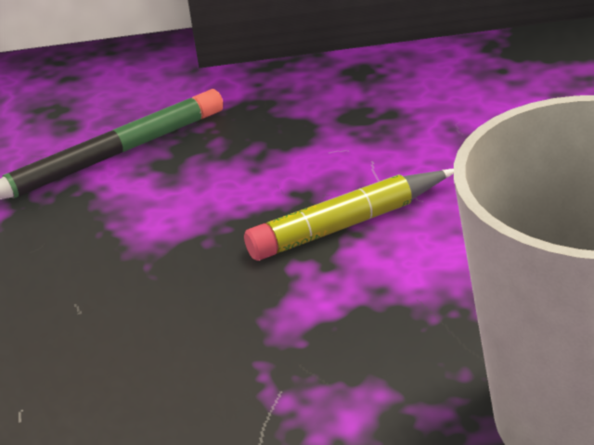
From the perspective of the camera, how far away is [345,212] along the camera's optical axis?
0.408m

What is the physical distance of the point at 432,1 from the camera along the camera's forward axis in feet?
1.724

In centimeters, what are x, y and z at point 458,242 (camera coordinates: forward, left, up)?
(40.3, -5.9, -0.7)

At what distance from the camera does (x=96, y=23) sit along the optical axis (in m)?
0.538

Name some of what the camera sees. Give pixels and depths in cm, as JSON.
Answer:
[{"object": "pen", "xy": [109, 145], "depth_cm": 46.7}]

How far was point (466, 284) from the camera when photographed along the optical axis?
38.3 cm

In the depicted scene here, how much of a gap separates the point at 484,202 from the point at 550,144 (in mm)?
27

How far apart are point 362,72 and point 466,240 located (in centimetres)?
24.4

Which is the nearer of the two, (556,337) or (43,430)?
(556,337)

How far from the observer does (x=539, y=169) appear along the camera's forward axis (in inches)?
12.31

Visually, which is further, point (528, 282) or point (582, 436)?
point (582, 436)

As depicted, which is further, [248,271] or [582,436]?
[248,271]

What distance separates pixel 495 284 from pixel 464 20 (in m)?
0.284

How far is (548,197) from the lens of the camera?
31.8 cm

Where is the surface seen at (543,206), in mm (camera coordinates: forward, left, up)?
(319, -71, 5)

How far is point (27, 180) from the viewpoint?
1.480ft

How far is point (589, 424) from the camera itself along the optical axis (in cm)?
28.9

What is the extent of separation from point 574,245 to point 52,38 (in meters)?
0.309
